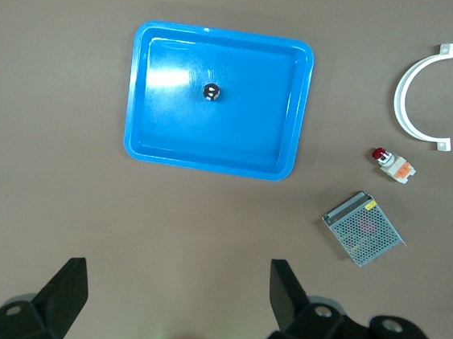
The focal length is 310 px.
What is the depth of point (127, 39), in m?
0.603
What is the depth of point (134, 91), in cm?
59.6
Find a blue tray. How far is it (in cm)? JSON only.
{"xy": [242, 133], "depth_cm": 62.1}
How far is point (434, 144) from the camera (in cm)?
60.7
